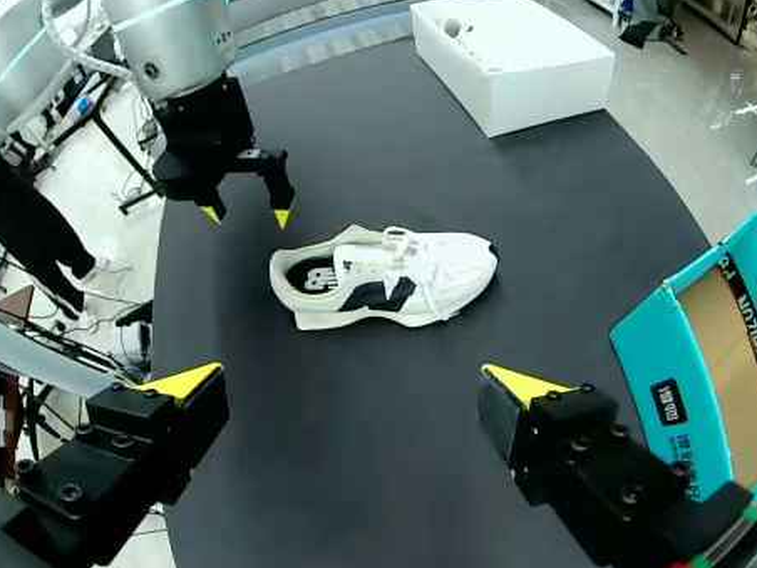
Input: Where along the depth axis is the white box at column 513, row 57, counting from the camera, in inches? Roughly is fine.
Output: 26 in.
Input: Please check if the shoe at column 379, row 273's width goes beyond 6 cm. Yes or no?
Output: Yes.
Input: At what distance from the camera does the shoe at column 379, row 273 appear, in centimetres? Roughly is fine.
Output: 41 cm.
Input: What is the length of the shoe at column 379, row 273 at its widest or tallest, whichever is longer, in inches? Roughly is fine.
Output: 11 in.
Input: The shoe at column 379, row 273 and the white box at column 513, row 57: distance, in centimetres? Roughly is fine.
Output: 61 cm.
